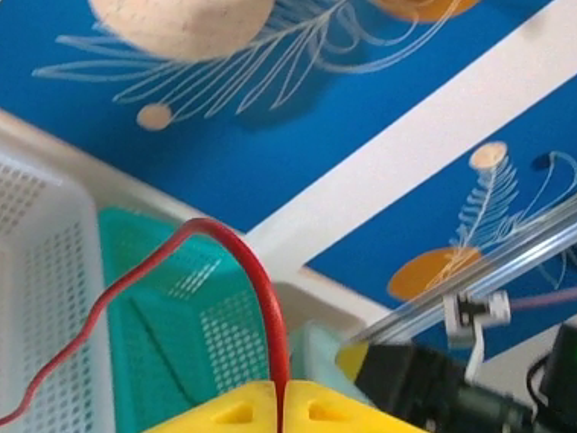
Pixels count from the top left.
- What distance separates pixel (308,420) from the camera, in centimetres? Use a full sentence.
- The z-distance from the camera to pixel (308,420) is 7.9 cm.
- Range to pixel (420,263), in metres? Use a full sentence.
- Pixel (420,263) appears at a camera distance of 0.971 m.
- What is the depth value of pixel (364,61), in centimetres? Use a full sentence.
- From where the picture was taken, pixel (364,61) is about 64.3 cm away.
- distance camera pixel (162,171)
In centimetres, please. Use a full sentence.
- Seen from the camera, pixel (162,171) lies at a depth of 70.1 cm.
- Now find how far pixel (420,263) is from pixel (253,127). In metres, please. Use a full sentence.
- The Euclidean distance from pixel (253,127) to pixel (420,263) measures 0.423 m.
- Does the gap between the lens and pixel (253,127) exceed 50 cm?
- Yes
